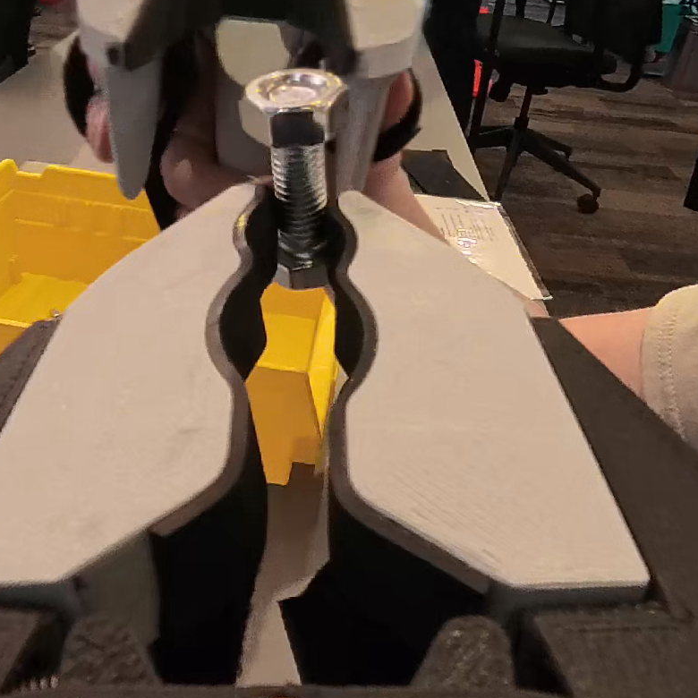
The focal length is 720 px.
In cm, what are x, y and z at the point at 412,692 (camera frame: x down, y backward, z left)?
(2.4, -5.8, -0.4)

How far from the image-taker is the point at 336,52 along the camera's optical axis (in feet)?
0.443

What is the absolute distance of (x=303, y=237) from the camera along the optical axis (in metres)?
0.125

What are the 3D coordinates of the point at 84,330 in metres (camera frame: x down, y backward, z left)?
(-0.003, -0.091, 0.035)

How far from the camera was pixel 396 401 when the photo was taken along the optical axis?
0.277ft

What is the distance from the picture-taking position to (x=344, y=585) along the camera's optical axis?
0.082 metres

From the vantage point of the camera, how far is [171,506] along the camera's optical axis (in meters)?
0.072

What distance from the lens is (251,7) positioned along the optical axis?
0.674 feet

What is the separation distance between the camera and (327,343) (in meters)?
0.507

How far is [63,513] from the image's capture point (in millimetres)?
72

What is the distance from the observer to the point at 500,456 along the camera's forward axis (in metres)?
0.079
